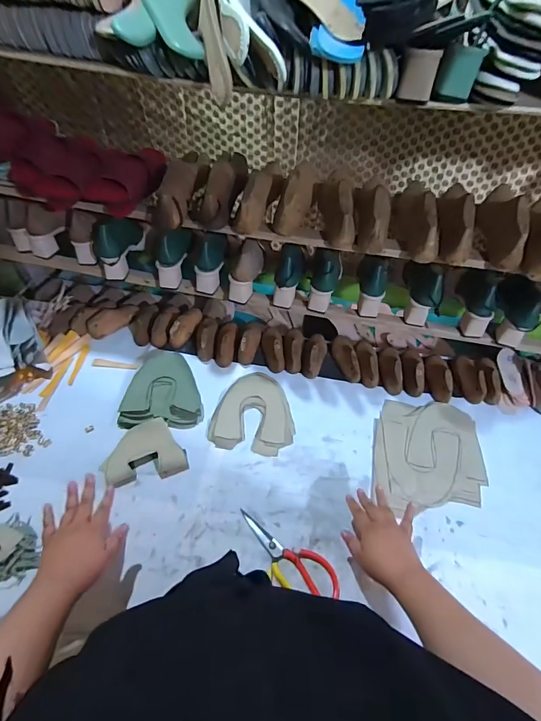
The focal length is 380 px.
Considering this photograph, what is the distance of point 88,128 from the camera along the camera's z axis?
1039mm

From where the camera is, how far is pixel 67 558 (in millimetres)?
533

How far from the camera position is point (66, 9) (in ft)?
1.820

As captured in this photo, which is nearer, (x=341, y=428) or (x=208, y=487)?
(x=208, y=487)

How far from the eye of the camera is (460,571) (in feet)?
2.207

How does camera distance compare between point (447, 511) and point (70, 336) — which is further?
point (70, 336)

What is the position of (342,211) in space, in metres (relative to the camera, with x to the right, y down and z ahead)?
(0.131, -0.271, 0.695)

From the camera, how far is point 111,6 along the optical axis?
1.845ft

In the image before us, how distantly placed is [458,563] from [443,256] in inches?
21.85

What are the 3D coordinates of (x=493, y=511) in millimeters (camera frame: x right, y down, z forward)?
(427, 290, 732)

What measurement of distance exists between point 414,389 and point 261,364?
36.9 cm

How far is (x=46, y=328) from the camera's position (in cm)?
95.7

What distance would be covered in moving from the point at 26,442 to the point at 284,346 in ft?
1.984

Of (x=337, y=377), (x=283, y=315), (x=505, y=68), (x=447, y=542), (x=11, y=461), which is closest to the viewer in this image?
(x=505, y=68)

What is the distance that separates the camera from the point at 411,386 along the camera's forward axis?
2.910ft

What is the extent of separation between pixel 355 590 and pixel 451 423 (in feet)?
1.354

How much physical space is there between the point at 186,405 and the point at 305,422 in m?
0.266

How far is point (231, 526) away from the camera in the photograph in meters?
0.702

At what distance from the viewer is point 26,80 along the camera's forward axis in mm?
999

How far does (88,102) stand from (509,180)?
108.3cm

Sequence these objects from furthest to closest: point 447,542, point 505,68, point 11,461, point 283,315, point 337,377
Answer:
point 283,315, point 337,377, point 11,461, point 447,542, point 505,68

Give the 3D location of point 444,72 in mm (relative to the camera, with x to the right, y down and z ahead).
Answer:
(239, -396, 526)

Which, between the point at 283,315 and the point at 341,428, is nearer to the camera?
the point at 341,428
